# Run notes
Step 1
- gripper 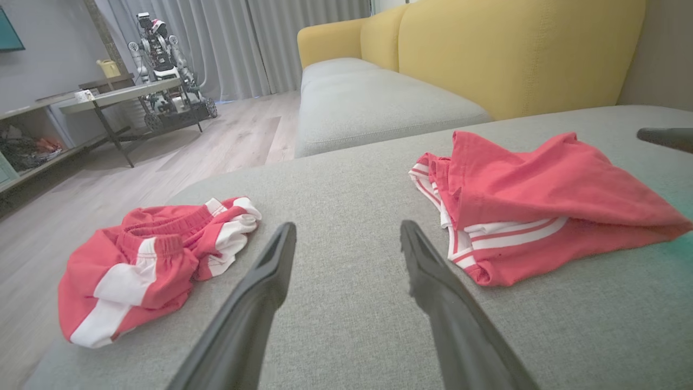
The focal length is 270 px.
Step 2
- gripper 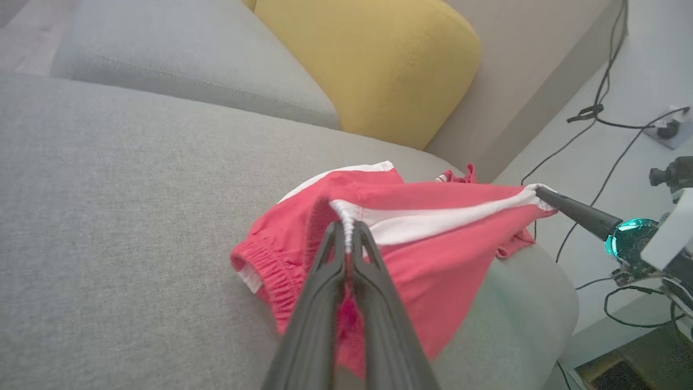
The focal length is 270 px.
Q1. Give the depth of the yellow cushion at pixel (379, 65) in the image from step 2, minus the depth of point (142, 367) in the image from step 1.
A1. 0.479 m

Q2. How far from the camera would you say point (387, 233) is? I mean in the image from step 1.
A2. Around 0.281 m

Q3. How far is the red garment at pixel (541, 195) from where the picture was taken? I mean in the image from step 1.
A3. Around 0.229 m

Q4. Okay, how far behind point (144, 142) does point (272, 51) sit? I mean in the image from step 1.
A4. Around 1.200 m

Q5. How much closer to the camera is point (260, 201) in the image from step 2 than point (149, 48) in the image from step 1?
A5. 2.081 m

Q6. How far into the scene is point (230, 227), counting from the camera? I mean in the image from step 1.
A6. Around 0.279 m

